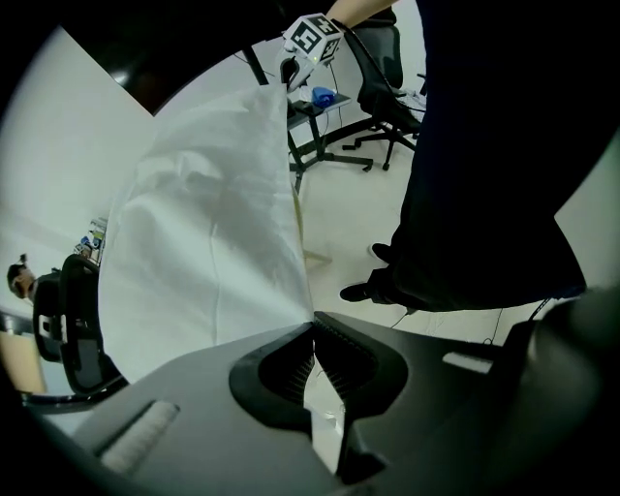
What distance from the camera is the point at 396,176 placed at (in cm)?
103.6

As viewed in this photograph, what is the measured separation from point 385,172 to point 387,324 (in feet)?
3.70

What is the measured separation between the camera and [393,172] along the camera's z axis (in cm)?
105.1

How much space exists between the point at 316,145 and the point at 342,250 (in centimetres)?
83.7

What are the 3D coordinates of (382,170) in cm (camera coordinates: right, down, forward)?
(57.6, -60.7, 107.9)

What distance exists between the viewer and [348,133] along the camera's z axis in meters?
1.25

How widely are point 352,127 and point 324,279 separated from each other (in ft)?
4.74

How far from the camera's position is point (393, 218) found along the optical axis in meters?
0.96

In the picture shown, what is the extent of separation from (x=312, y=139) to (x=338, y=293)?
1321 mm

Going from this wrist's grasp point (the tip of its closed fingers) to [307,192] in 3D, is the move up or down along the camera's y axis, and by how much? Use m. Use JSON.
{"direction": "up", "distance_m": 0.466}

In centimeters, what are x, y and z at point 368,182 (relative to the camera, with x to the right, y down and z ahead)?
(44.0, -47.8, 107.0)

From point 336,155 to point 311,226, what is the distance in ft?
2.07

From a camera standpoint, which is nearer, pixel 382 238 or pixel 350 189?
pixel 382 238

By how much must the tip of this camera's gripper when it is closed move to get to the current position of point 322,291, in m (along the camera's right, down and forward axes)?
(0.052, 0.260, 0.811)

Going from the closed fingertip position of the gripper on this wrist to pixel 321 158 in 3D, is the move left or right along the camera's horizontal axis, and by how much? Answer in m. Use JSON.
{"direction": "right", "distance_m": 0.061}

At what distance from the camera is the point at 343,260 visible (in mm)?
950

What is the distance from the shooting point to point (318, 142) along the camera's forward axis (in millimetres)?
999

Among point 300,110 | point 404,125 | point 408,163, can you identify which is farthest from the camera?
point 408,163

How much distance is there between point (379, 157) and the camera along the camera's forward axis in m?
1.12

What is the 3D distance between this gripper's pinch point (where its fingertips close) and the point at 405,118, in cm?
113.9

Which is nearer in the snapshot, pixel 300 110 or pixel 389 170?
pixel 300 110

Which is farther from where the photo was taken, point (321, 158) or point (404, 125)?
point (321, 158)

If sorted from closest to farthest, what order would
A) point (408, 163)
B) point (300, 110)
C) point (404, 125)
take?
point (300, 110), point (404, 125), point (408, 163)

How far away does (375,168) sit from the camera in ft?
3.59

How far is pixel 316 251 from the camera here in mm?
1004

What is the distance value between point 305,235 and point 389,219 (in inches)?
24.22

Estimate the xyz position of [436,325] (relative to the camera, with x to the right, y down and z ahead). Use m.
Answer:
(0.819, 0.547, 0.722)
